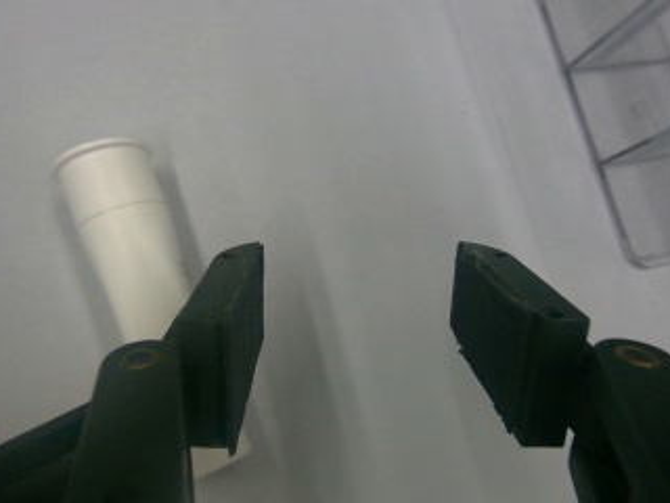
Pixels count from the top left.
### Give me the range from the camera to the tube at (122, 237). I need it in centimetres.
Seen from the camera, the tube at (122, 237) lies at a depth of 11.6 cm.

### Taking point (128, 154) as the closer one, how much farther is the box at (668, 135)? I need it in centimetres.
The distance from the camera to the box at (668, 135) exceeds that to point (128, 154) by 7.3 cm.

### Tell me: point (568, 357) or point (260, 70), which is nearer the camera?
In the comparison between point (568, 357) and point (260, 70), the closer to the camera is point (568, 357).

### How far away does point (197, 175) sit from the point where this was shot? I need it in centimetres.
From the lens, point (197, 175) is about 14.7 cm away.

### In three-dimensional space, how far apart are the box at (668, 135) and the tube at (122, 237)? I need it in centimetres.
The segment joining the box at (668, 135) and the tube at (122, 237) has a length of 21.5 cm.

### Give me the depth of point (147, 139). I need it in centimetres.
Point (147, 139) sits 14.6 cm from the camera.

